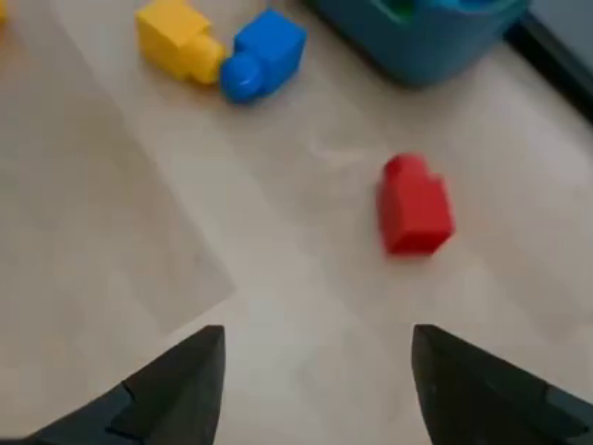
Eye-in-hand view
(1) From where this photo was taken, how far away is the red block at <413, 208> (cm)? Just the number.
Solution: 26.2
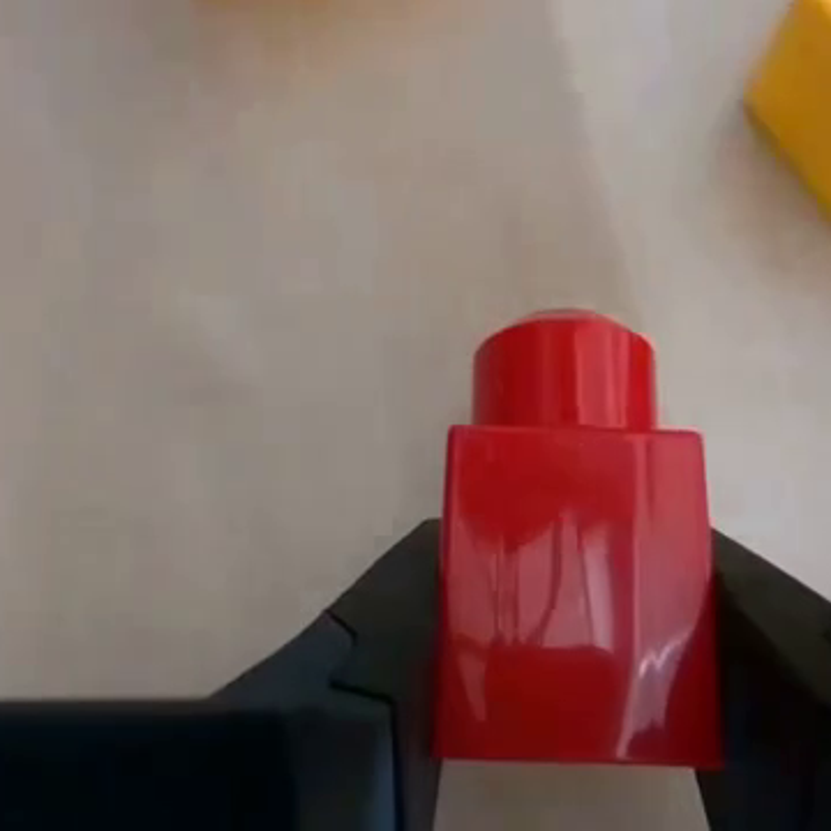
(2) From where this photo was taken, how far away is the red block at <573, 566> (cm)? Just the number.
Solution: 8.2
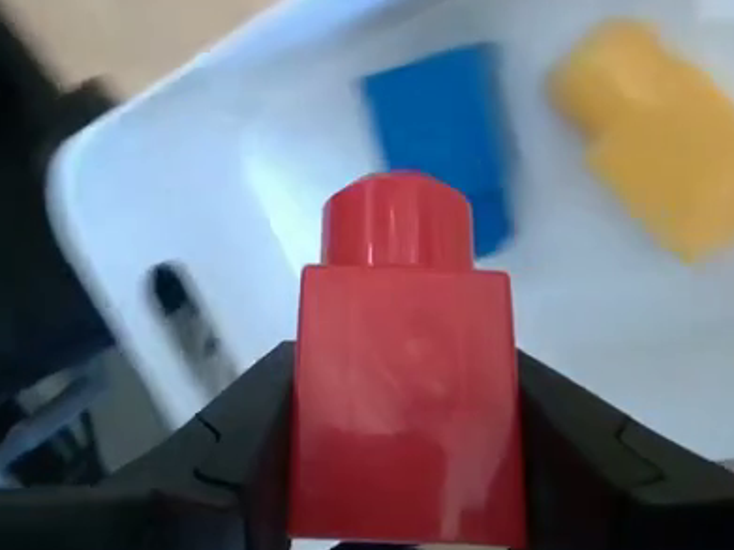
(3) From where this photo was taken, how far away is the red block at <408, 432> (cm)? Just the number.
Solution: 8.0
